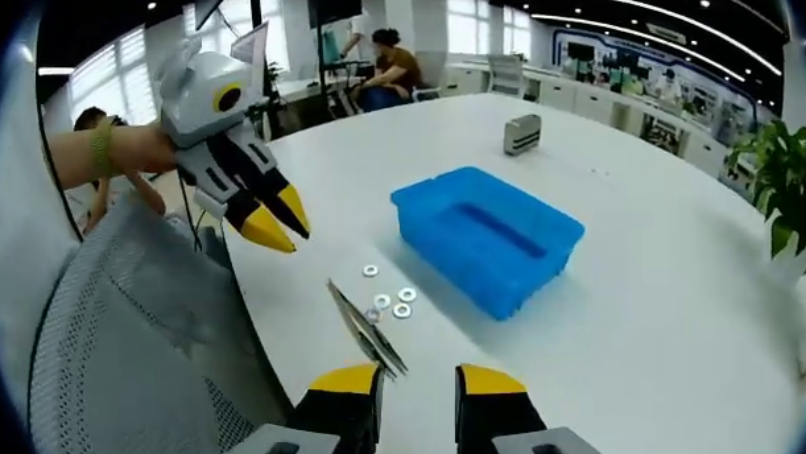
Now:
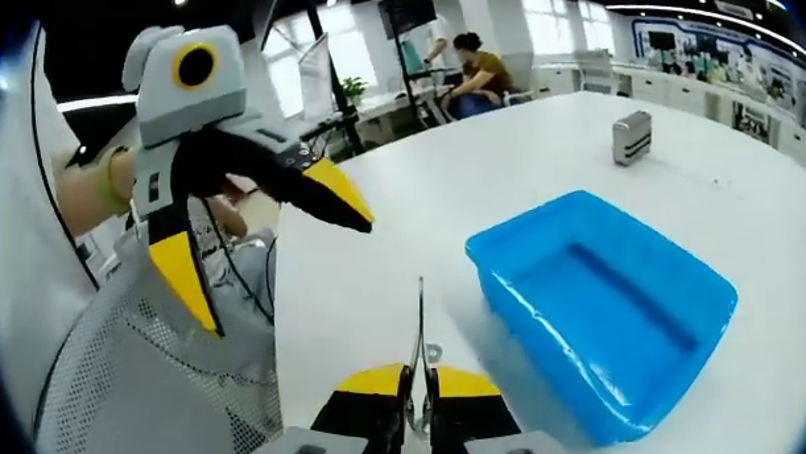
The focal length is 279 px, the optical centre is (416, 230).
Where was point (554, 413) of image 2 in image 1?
[460, 301]
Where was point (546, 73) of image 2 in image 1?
[457, 71]
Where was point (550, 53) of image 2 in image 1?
[465, 53]
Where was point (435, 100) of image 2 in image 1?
[346, 91]
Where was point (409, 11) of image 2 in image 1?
[336, 4]
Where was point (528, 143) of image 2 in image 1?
[431, 134]
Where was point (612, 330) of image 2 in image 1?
[493, 254]
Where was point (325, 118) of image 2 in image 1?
[254, 101]
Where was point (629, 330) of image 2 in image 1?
[506, 254]
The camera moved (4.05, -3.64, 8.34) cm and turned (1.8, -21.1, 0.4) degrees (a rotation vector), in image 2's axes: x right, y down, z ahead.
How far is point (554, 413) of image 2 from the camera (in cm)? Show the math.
In image 1: (460, 301)
Lens distortion: too large to triangulate
Depth ≈ 12.0 cm
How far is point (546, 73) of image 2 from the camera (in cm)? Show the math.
In image 1: (457, 71)
Lens distortion: too large to triangulate
Depth ≈ 264.9 cm
